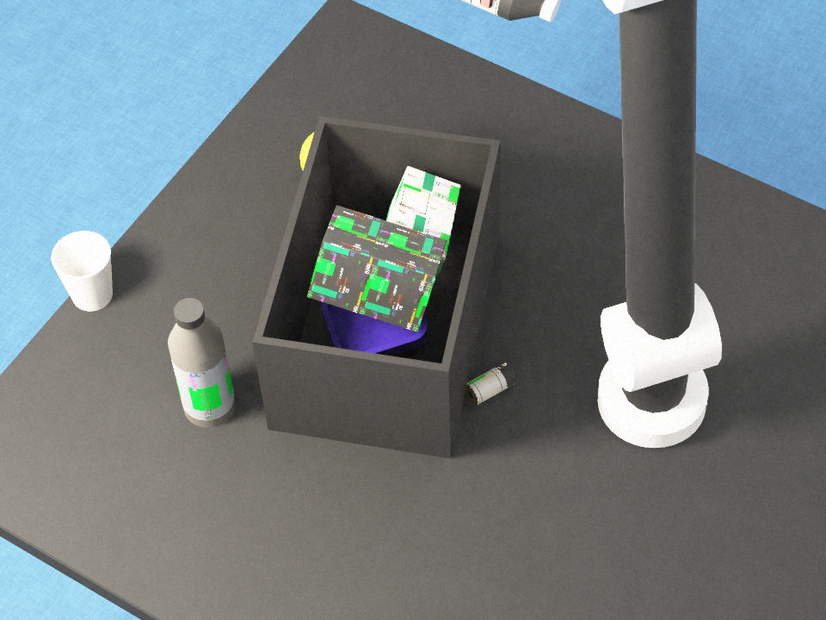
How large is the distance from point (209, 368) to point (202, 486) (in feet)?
0.45

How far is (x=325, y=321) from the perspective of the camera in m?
2.06

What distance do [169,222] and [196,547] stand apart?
16.78 inches

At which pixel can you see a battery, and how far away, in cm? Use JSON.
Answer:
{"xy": [490, 383], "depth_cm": 205.8}

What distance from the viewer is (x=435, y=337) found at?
2.12 meters

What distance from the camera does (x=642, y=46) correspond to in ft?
5.48

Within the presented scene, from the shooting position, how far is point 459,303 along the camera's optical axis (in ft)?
6.37

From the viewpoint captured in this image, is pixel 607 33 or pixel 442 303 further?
pixel 607 33

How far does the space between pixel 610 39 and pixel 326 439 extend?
4.814ft

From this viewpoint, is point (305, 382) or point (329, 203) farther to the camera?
point (329, 203)

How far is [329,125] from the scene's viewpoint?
82.05 inches

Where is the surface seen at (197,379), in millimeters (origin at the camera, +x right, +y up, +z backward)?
(-223, -72, -1986)

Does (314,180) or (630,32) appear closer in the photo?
(630,32)

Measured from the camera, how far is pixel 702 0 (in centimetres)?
336.2

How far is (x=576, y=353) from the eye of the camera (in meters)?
2.11

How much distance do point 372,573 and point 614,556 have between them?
9.76 inches

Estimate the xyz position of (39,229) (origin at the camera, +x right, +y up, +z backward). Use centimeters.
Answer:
(-60.8, 13.1, -311.9)

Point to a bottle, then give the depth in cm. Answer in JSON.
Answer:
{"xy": [200, 366], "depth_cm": 196.7}

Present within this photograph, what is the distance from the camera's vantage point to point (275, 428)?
6.747 feet
